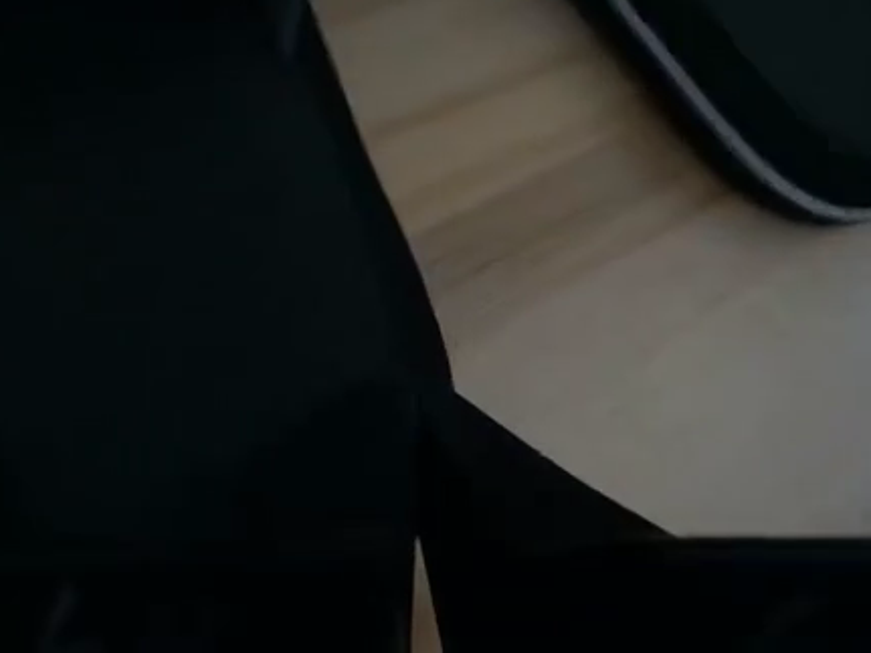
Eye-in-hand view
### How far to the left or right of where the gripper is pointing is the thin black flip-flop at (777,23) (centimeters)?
8.9 cm right, approximately.

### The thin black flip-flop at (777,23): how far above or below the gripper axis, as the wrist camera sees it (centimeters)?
Target offset 6.3 cm up.

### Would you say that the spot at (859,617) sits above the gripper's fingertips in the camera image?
No.

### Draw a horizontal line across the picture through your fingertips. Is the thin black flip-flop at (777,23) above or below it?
The thin black flip-flop at (777,23) appears above the fingertips in the picture.

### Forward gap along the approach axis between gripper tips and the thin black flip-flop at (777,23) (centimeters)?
Roughly 6.7 cm ahead of the tips.

